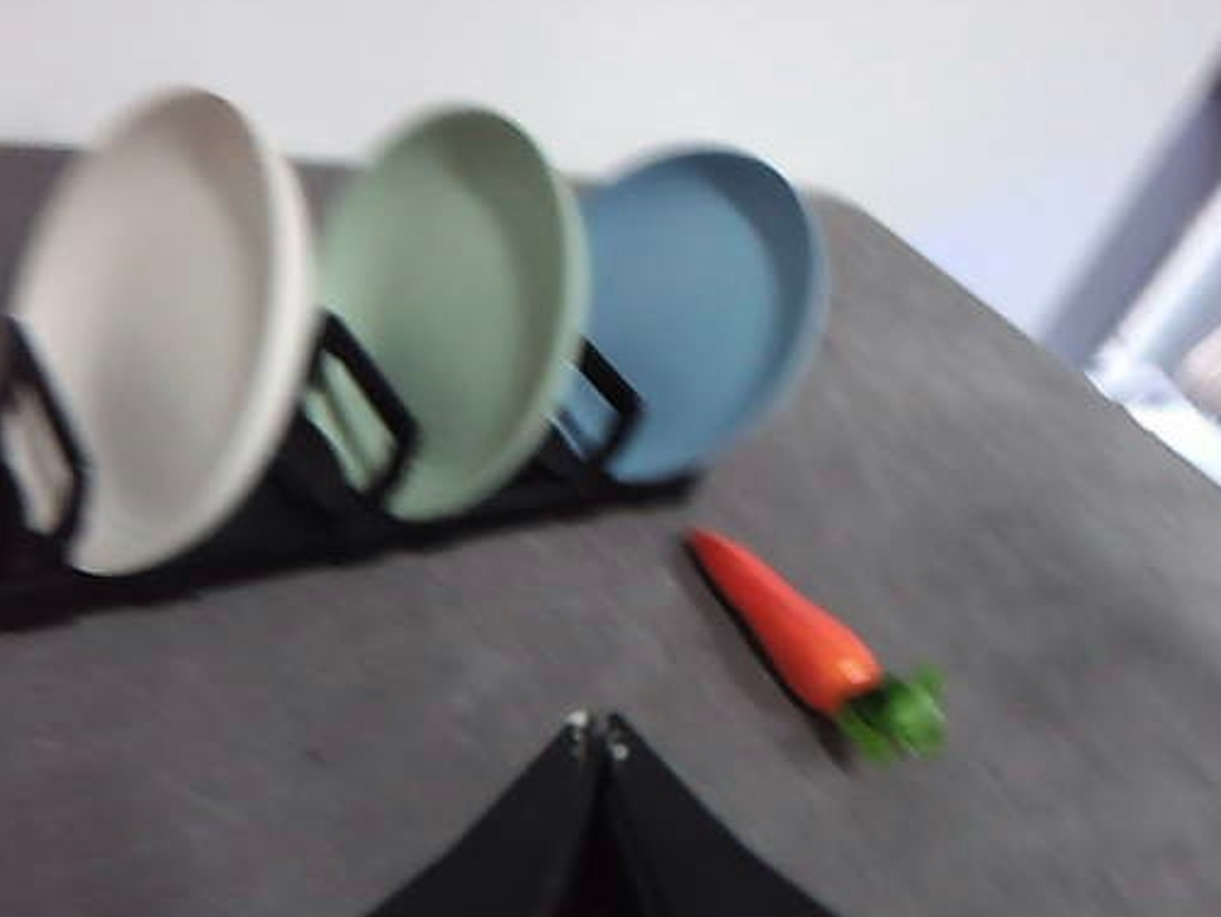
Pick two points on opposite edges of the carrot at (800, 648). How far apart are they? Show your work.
Physical size ≈ 14.5 cm
Opposite edges: (715, 592), (943, 741)
Size in pixels = √((943 − 715)² + (741 − 592)²) = 272 px
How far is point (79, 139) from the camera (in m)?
0.757
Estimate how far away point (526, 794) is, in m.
0.107
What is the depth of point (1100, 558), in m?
0.799
